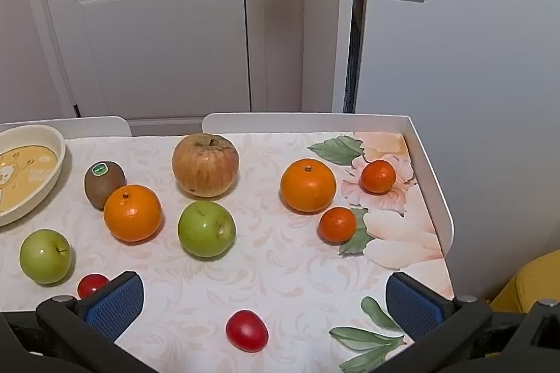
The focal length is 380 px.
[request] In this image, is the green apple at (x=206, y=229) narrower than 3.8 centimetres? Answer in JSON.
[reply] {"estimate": false}
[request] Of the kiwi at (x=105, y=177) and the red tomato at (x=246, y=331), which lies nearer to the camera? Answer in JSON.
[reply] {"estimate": "red tomato"}
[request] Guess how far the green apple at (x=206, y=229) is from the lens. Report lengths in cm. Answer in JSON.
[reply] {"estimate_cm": 33.7}
